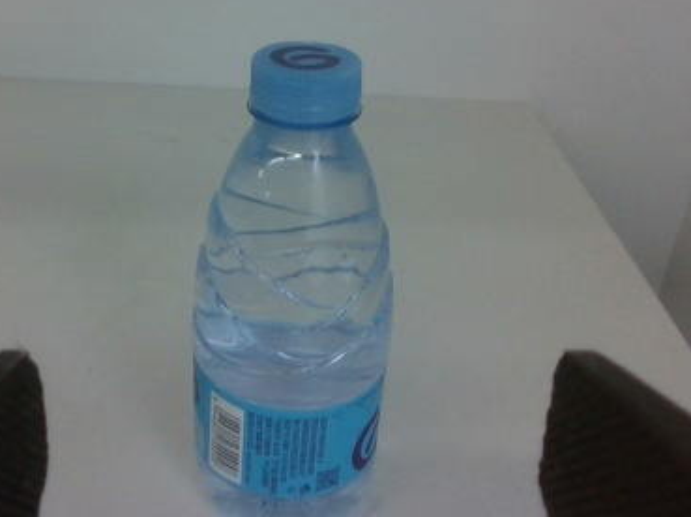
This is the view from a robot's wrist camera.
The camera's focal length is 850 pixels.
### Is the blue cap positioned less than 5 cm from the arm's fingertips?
No.

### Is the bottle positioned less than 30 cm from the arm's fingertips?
Yes.

